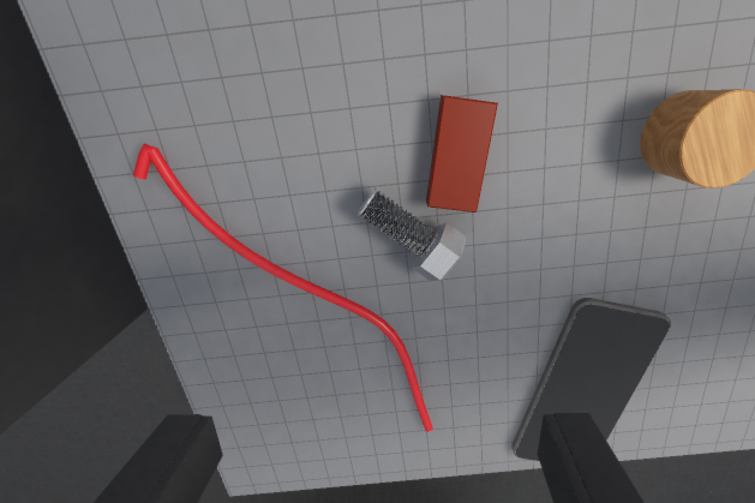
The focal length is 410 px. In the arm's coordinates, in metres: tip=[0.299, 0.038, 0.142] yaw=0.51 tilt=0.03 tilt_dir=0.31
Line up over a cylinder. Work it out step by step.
Cylinder: at (708, 136)
Going straight down, the gripper lands at: (392, 232)
Offset right in the image: about 0.160 m
Offset up in the image: about 0.054 m
Image right, in the arm's axes = (cos(yaw), sin(yaw)) = (cos(0.51), sin(0.51)) = (0.873, 0.488)
Image up, in the arm's axes = (-sin(yaw), cos(yaw)) = (-0.488, 0.873)
Move = offset right * image right + offset up * image up = 0.160 * (0.873, 0.488) + 0.054 * (-0.488, 0.873) = (0.113, 0.125) m
Goal = tip + move = (0.299, 0.038) + (0.113, 0.125) = (0.412, 0.163) m
Distance to move = sqrt(0.113^2 + 0.125^2) = 0.169 m
Lined up to begin with (within 0.02 m)? 0.169 >= 0.02, so no
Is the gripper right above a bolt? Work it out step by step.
Bolt: at (415, 235)
Going straight down, the gripper lands at: (392, 232)
Offset right in the image: about 0.015 m
Offset up in the image: about 0.000 m
Image right, in the arm's axes = (cos(yaw), sin(yaw)) = (cos(0.51), sin(0.51)) = (0.873, 0.488)
Image up, in the arm's axes = (-sin(yaw), cos(yaw)) = (-0.488, 0.873)
Move = offset right * image right + offset up * image up = 0.015 * (0.873, 0.488) + 0.000 * (-0.488, 0.873) = (0.013, 0.007) m
Goal = tip + move = (0.299, 0.038) + (0.013, 0.007) = (0.312, 0.045) m
Distance to move = sqrt(0.013^2 + 0.007^2) = 0.015 m
Lined up (within 0.02 m)? 0.015 < 0.02, so yes
